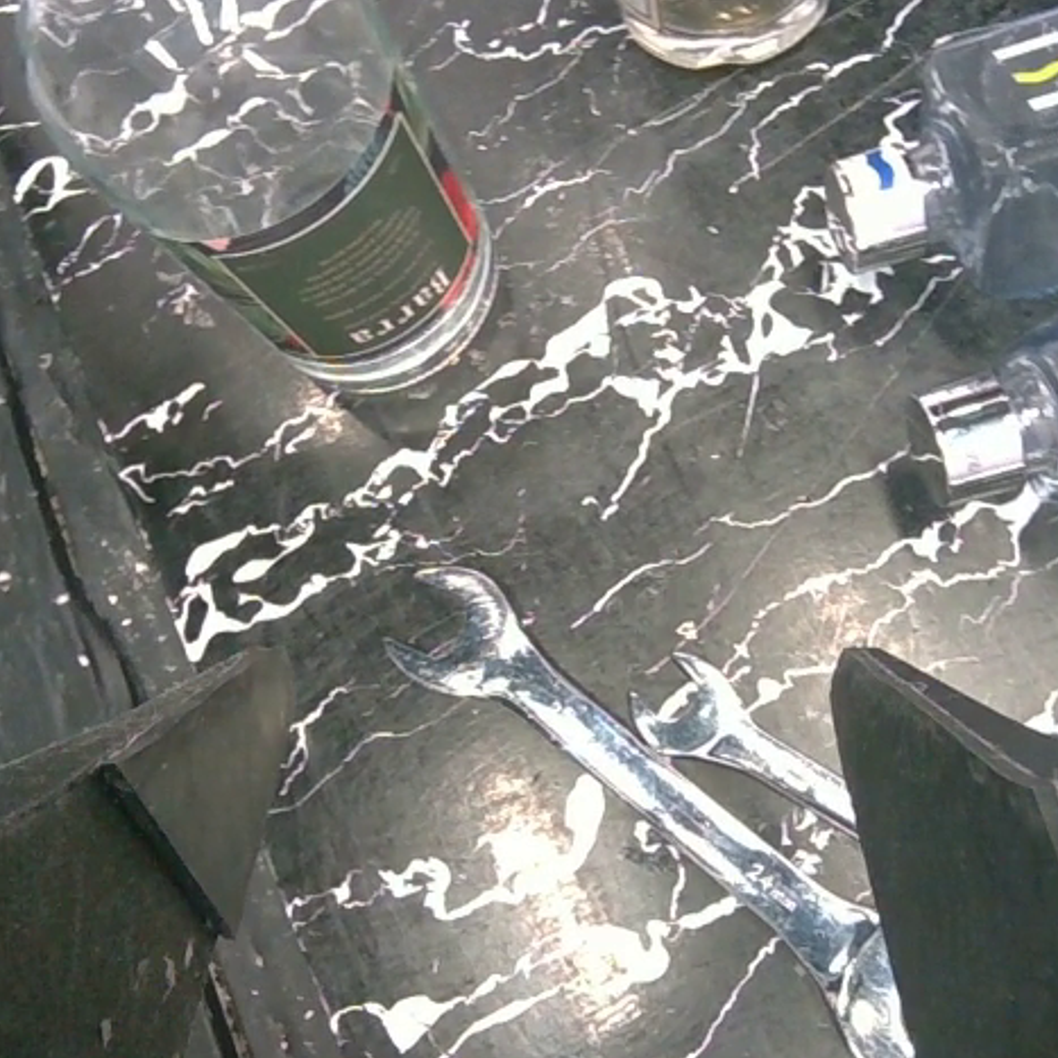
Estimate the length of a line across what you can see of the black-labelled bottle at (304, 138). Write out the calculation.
Real span ≈ 8.3 cm
Edges: (140, 225), (411, 83)
Span in pixels = √((411 - 140)² + (225 - 83)²) = 306 px
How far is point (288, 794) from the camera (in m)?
0.34
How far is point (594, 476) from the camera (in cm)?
34.4
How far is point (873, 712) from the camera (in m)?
0.13
